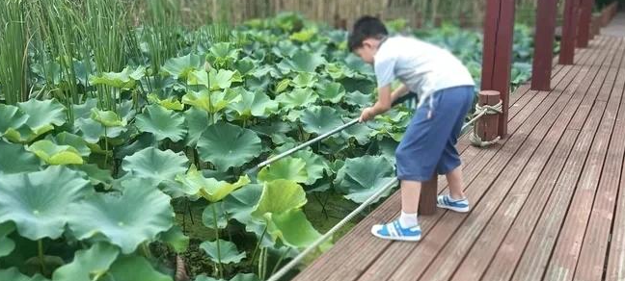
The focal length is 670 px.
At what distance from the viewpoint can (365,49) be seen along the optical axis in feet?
7.21

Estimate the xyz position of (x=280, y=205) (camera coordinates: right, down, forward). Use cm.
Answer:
(-11, 23, 234)

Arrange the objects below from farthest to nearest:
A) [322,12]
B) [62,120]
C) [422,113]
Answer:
[322,12], [62,120], [422,113]

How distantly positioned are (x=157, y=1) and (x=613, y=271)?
3.09 metres

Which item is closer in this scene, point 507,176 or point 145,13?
point 507,176

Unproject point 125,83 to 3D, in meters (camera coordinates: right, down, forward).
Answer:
(-0.87, -0.27, 3.11)

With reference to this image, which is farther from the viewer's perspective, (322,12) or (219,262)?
(322,12)

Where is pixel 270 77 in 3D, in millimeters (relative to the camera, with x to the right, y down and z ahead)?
(-275, -413, 4389)

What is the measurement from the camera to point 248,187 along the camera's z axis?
2.51 metres

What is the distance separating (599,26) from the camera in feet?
33.1

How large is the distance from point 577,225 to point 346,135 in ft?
4.31

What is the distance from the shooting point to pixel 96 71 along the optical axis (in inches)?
132

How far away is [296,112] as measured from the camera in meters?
3.47

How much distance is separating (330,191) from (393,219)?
27.1 inches

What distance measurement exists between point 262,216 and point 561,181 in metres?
1.39

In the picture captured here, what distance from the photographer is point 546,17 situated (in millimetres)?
4855

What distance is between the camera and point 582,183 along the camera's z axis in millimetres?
2878

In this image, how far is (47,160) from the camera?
224 cm

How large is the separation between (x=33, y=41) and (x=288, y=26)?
499cm

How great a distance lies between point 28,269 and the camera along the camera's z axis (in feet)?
6.87

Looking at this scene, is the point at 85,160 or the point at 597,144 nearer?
the point at 85,160

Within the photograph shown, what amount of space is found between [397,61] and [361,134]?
4.35 ft

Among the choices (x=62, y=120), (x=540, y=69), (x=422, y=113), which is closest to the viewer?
(x=422, y=113)
